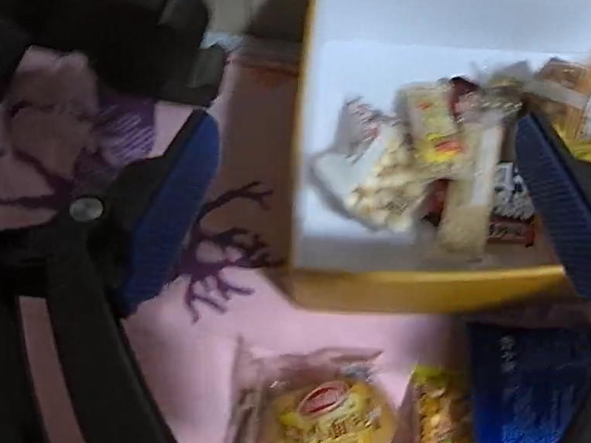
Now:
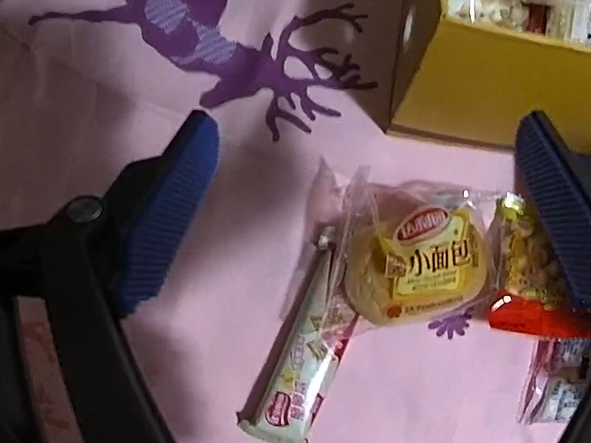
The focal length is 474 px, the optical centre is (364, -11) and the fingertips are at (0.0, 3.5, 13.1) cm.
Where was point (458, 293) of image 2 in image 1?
out of view
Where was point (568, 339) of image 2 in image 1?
out of view
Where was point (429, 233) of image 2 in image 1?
[327, 409]
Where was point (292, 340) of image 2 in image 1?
out of view
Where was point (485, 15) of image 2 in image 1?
[382, 190]
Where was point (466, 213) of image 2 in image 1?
[361, 389]
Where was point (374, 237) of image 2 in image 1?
[280, 412]
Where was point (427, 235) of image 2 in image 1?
[326, 410]
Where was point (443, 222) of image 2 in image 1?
[339, 399]
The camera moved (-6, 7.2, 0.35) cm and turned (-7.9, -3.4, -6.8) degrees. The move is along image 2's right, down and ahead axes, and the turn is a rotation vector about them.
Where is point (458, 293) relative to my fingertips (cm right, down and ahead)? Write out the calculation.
In image 1: out of view, so can't triangulate
Depth ≈ 18.4 cm
Right of the camera ≈ 4.4 cm
Down from the camera ≈ 14.1 cm
Offset = (right, down, depth) − fingertips = (4.4, 14.1, 18.4) − (0.0, 3.5, 13.1) = (4.4, 10.6, 5.3) cm
Between the fingers? no
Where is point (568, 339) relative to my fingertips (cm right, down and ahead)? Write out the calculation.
In image 1: out of view, so can't triangulate
Depth ≈ 19.3 cm
Right of the camera ≈ 11.4 cm
Down from the camera ≈ 19.6 cm
Offset = (right, down, depth) − fingertips = (11.4, 19.6, 19.3) − (0.0, 3.5, 13.1) = (11.4, 16.1, 6.2) cm
Between the fingers? no
